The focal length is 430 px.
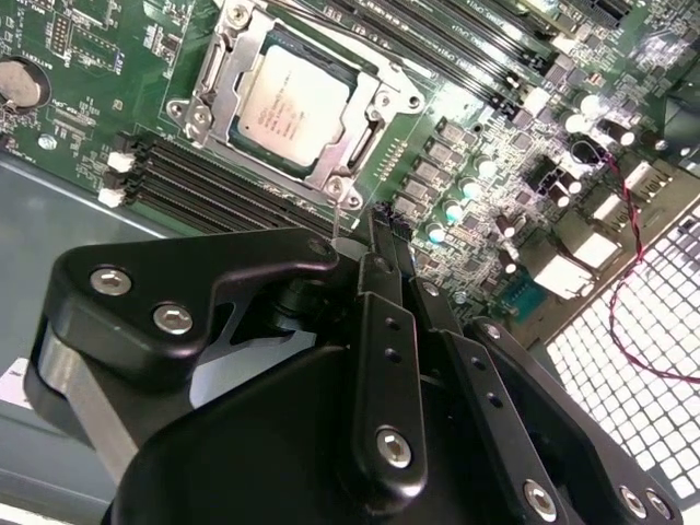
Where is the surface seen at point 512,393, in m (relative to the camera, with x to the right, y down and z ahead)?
(0.040, 0.032, 0.104)

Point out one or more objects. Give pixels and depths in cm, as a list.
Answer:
- cpu cover [329, 173]: 20.9 cm

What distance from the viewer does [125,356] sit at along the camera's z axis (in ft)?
0.218

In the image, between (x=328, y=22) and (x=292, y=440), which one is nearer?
(x=292, y=440)

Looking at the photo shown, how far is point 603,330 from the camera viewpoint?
191 mm

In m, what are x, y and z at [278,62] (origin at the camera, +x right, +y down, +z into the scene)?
(-0.030, -0.083, 0.181)

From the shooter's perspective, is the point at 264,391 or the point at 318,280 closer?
the point at 264,391

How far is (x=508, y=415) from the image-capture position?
0.082 meters

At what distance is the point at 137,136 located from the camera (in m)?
0.197

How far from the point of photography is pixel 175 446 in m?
0.057

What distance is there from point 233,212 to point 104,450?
0.170 metres

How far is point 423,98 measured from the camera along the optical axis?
0.193 metres

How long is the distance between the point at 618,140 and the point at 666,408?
4.43 inches

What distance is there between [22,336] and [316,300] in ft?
0.951

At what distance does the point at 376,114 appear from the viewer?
0.641 feet

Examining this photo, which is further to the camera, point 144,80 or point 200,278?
point 144,80

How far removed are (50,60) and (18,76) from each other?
0.015 m

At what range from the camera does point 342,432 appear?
0.220 ft
